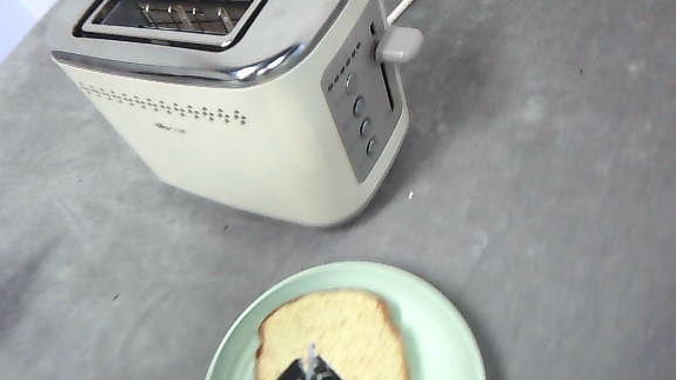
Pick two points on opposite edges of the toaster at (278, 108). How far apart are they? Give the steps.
Physical size ≈ 25.7 cm
Opposite edges: (95, 108), (407, 108)
Size in pixels = 407 - 95 = 312 px
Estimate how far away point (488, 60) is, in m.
0.506
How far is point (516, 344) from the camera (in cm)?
36.8
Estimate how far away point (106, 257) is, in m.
0.542
